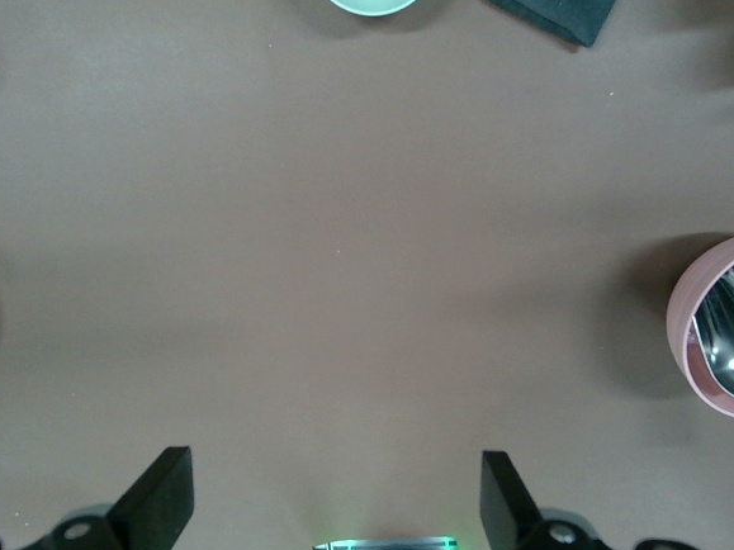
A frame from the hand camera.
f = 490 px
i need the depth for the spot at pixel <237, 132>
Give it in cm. About 49.7 centimeters from the camera.
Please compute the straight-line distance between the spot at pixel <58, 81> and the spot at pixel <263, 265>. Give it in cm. 26.7 centimeters
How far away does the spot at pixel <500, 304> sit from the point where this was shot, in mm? About 548 millimeters from the camera.
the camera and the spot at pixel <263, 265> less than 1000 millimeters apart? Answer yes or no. Yes
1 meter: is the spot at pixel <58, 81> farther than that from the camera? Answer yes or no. No
